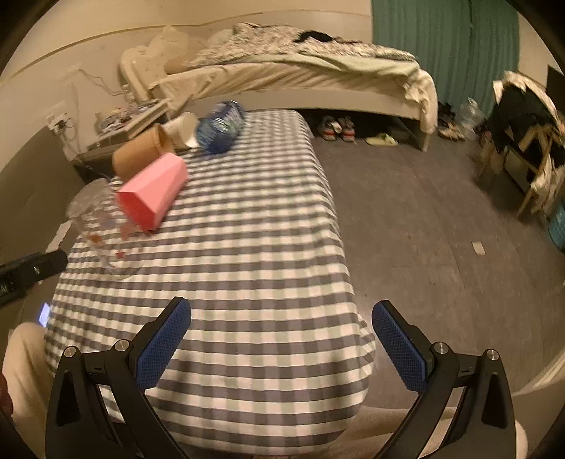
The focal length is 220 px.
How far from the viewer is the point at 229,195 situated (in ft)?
0.868

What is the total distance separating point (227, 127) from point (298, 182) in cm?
15.3

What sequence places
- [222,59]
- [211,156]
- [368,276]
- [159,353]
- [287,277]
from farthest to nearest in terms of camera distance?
[222,59], [368,276], [211,156], [287,277], [159,353]

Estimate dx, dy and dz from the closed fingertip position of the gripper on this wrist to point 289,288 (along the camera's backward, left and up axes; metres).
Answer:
(-0.051, -0.005, -0.007)

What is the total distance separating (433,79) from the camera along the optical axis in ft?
6.031

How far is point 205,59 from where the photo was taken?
105.4cm

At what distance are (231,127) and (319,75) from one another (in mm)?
1112

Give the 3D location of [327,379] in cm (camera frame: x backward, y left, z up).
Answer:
(-13.0, -3.2, -10.3)

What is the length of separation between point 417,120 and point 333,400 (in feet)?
5.401

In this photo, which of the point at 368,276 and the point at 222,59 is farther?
the point at 222,59

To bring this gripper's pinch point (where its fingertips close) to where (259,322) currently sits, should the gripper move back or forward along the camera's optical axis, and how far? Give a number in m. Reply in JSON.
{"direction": "forward", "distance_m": 0.034}

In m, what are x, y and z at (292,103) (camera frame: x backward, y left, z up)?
(-1.178, -0.064, 0.837)

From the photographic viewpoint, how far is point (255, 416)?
0.378ft

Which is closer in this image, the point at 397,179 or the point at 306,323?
the point at 306,323

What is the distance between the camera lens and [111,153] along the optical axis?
2.149 ft

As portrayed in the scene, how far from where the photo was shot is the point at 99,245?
0.750 feet

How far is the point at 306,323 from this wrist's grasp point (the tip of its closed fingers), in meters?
0.047

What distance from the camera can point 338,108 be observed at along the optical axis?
46.22 inches

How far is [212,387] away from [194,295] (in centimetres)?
8.4

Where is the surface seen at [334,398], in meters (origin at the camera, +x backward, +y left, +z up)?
(-0.120, -0.037, -0.114)

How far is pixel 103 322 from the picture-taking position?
0.160 metres

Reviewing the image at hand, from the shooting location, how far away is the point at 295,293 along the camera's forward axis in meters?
0.178

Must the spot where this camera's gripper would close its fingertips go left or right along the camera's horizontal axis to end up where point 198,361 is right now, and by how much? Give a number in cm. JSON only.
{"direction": "left", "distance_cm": 6.7}

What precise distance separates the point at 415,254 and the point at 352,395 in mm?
830

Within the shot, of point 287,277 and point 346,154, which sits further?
point 346,154

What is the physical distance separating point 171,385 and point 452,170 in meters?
1.784

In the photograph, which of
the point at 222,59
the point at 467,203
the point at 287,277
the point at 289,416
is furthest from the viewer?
the point at 222,59
